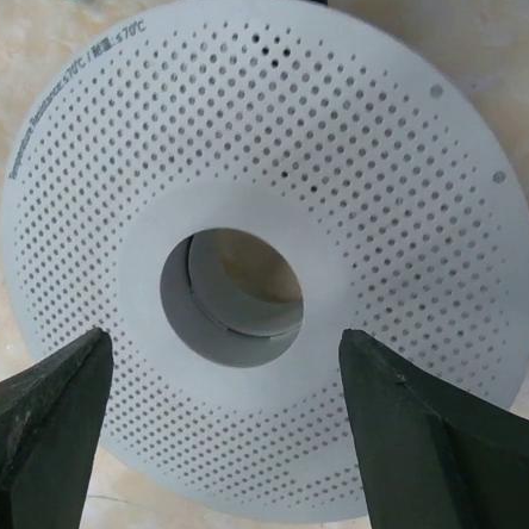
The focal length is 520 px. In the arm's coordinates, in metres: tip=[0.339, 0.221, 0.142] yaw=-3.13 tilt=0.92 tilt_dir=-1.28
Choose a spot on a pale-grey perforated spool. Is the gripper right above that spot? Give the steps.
Pale-grey perforated spool: pixel (247, 114)
Going straight down, the gripper lands at: (315, 308)
Gap right in the image ≈ 0.001 m
Gap up in the image ≈ 0.068 m
Image right, in the arm's axes = (cos(yaw), sin(yaw)) = (cos(-3.13), sin(-3.13)) = (-1.000, -0.012)
Image up, in the arm's axes = (-sin(yaw), cos(yaw)) = (0.012, -1.000)
Move = gap right × image right + gap up × image up = 0.001 × (-1.000, -0.012) + 0.068 × (0.012, -1.000) = (0.000, -0.068) m
Goal = tip + move = (0.339, 0.221) + (0.000, -0.068) = (0.339, 0.153) m
Distance to move = √(0.000² + (-0.068)²) = 0.068 m
Lined up (within 0.02 m)? 0.068 ≥ 0.02, so no
